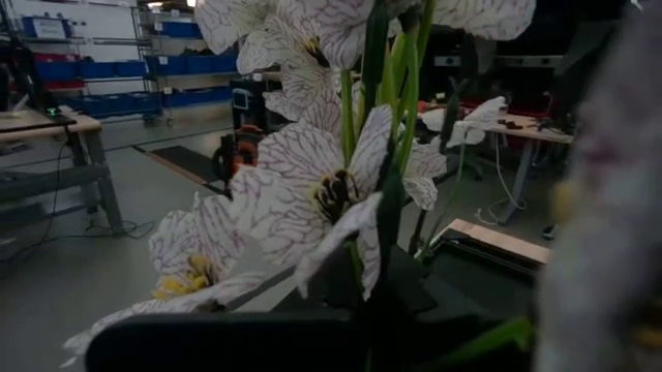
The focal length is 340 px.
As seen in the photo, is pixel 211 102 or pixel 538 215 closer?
pixel 538 215

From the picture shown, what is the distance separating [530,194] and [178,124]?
16.695ft

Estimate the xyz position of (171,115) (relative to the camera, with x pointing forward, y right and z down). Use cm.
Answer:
(562.9, -273.5, -124.8)

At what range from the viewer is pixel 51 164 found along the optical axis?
2243 mm

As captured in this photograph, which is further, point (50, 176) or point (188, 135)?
point (188, 135)

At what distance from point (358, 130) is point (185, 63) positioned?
20.655 feet

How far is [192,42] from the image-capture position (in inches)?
220.05

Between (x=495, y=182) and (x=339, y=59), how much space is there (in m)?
3.903

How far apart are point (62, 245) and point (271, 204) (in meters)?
2.936

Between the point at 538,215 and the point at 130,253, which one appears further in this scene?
the point at 538,215

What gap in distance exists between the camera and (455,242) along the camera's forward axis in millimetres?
867

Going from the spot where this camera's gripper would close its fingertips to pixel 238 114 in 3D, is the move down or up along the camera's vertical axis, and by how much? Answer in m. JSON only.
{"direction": "up", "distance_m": 1.019}

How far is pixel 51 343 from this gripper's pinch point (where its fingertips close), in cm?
211.7

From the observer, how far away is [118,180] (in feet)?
11.184

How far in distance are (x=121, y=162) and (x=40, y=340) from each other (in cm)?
274.6

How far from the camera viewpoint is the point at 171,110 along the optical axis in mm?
5516

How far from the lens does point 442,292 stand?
66 mm

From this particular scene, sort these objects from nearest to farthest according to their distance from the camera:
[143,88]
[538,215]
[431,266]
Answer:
[431,266] < [538,215] < [143,88]

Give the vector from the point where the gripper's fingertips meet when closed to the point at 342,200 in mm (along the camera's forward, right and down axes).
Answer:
(-24, -8, -16)

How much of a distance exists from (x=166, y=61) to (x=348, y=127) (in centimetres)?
619.8

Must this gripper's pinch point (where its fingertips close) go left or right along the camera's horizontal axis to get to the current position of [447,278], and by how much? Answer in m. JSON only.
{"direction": "right", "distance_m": 0.249}

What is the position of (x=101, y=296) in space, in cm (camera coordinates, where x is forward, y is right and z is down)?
(187.1, -130.5, 60.5)

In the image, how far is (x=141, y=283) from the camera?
1.990 m

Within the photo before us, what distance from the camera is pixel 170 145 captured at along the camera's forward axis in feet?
14.876

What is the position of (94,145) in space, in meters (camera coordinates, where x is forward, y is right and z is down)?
(2.222, -1.597, -0.294)

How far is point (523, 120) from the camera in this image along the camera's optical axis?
9.236 feet

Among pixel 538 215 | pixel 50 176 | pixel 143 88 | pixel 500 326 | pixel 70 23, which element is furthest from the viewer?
pixel 143 88
